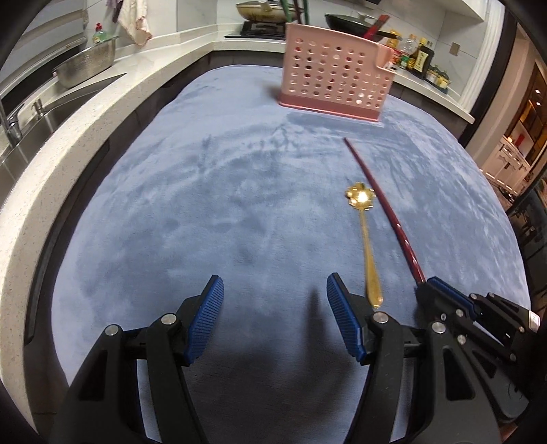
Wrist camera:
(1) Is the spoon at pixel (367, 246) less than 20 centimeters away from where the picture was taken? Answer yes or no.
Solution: yes
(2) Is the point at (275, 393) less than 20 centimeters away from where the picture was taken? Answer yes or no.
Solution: yes
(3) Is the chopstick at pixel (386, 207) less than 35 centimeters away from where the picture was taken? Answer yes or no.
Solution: yes
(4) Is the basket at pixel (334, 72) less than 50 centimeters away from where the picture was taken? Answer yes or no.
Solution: yes
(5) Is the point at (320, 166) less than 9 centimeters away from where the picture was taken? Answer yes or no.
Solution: no
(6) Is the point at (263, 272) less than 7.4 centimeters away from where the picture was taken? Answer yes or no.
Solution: no
